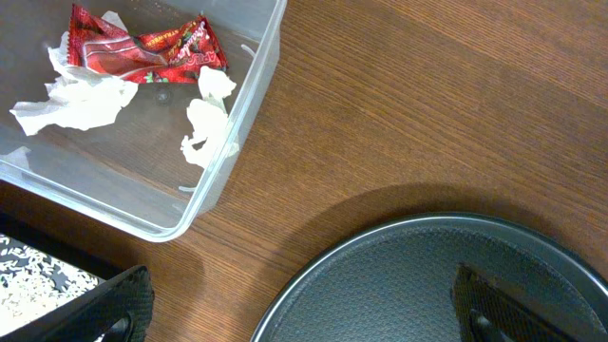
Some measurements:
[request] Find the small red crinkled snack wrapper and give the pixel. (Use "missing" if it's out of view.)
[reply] [143, 47]
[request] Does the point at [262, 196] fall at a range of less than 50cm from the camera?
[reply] yes
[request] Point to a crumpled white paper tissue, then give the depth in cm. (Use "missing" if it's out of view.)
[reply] [77, 99], 25.6cm
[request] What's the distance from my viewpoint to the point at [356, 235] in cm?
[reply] 27.5
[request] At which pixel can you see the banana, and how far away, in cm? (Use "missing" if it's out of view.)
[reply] missing
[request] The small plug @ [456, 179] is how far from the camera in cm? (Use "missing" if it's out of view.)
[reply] missing
